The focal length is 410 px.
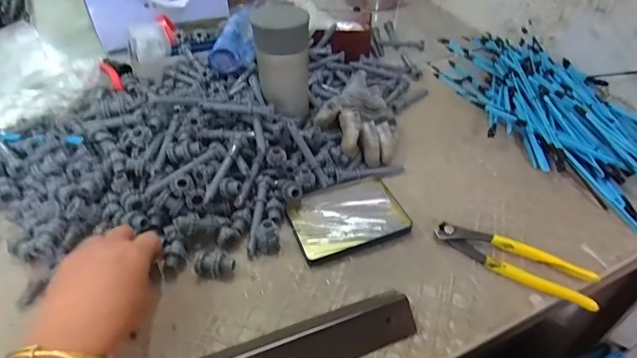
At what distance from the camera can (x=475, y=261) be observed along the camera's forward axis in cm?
43.7

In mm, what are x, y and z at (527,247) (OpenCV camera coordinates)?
(226, 74, 435)

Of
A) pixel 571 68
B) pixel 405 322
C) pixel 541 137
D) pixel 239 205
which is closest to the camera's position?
pixel 405 322

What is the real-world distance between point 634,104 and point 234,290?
65.4cm

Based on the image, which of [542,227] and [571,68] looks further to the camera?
[571,68]

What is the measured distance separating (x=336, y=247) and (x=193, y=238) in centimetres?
15.5

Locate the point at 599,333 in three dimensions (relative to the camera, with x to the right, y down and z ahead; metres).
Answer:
(0.549, 0.302, 0.792)

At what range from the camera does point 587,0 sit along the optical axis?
63.2 centimetres

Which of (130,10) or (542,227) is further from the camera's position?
(130,10)

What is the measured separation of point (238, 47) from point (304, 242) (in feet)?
1.217

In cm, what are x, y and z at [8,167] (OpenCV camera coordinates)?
(-36.4, -1.4, 50.0)

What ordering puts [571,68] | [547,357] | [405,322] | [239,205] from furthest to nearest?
1. [547,357]
2. [571,68]
3. [239,205]
4. [405,322]

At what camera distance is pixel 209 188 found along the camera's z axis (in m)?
0.462

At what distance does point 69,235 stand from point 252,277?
20.4 centimetres

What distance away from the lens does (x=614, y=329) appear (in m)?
0.772

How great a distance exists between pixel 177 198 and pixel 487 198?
1.227 ft

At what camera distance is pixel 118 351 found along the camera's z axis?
0.377 metres

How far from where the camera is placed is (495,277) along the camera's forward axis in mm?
424

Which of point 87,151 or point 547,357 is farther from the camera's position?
point 547,357

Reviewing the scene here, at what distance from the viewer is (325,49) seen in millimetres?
694

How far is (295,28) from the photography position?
49.6 centimetres

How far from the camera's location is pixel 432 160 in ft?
1.840

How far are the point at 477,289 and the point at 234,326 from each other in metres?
0.242
